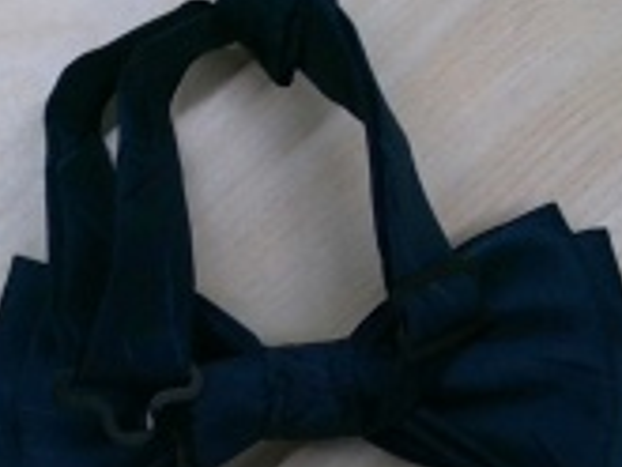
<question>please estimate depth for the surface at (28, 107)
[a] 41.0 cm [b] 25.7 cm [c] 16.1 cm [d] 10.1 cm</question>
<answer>c</answer>
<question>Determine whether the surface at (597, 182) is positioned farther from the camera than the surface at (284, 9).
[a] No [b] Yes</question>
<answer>b</answer>
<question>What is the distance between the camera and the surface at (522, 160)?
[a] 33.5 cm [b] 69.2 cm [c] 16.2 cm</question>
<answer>c</answer>
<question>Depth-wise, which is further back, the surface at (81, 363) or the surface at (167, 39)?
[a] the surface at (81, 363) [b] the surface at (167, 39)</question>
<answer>b</answer>
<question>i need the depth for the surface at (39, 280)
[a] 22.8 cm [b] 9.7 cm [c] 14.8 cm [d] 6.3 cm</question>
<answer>c</answer>
